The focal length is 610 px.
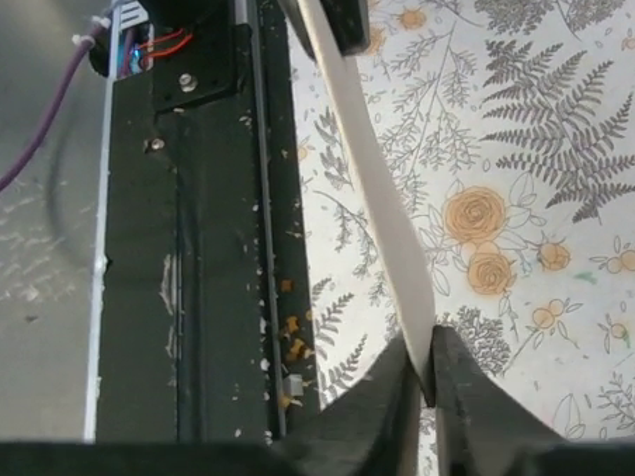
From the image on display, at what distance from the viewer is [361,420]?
8.8cm

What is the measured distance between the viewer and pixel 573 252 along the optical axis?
339 mm

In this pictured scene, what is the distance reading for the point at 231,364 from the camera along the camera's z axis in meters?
0.398

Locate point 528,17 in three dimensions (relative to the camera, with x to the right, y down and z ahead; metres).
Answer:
(0.150, -0.158, 0.420)

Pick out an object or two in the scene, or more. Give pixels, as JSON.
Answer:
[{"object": "letter", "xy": [370, 174]}]

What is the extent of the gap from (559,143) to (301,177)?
17.8 centimetres

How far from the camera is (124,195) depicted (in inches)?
19.24

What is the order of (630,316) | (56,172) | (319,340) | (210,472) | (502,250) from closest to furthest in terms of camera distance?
(210,472) < (630,316) < (502,250) < (319,340) < (56,172)

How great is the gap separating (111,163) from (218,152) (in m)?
0.091

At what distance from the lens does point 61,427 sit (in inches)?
16.79

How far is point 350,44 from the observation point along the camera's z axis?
0.129 metres

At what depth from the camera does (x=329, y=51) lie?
12.1 cm

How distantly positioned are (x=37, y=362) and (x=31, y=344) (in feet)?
0.053

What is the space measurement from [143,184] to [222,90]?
92mm

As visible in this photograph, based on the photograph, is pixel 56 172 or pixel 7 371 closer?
pixel 7 371

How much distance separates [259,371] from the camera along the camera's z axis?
1.275ft

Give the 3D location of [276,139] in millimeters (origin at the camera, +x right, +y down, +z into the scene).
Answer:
(-28, -72, 464)

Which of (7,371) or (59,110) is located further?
(59,110)
